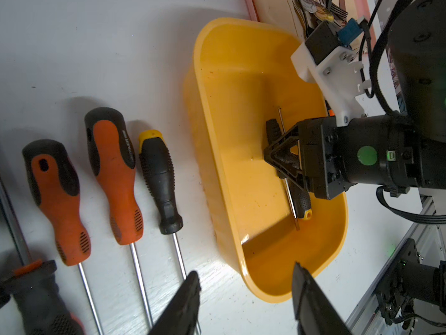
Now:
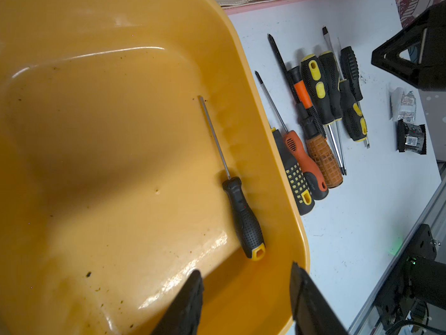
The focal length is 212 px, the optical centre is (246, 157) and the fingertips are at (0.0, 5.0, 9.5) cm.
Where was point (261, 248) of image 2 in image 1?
[310, 212]
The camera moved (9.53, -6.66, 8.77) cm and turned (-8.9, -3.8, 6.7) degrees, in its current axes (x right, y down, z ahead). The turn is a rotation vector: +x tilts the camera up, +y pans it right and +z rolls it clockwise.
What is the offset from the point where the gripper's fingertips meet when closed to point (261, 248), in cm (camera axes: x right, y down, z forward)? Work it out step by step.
Match in image 1: (310, 212)
Lens distortion: small
Corrected for the turn = (310, 212) rotated by (8.9, 3.8, -6.7) degrees = (328, 170)
Disparity in y = 170 − 248 = -78 px
Pixels from centre = 170 − 157 = 13 px
Depth = (focal length × move down − pixels from centre × move ahead) / disparity = (212 × (-6.66) − 13 × 8.77) / (-78) = (-1411.92 − 114.01) / (-78) = -1525.93 / (-78) = 19.6 cm
Right of the camera ≈ 1.3 cm
Down from the camera ≈ 7.8 cm
From the fingertips = (right, down, depth) − fingertips = (1.3, 7.8, 19.6) − (0.0, 5.0, 9.5) = (1.3, 2.8, 10.1) cm
Between the fingers? no
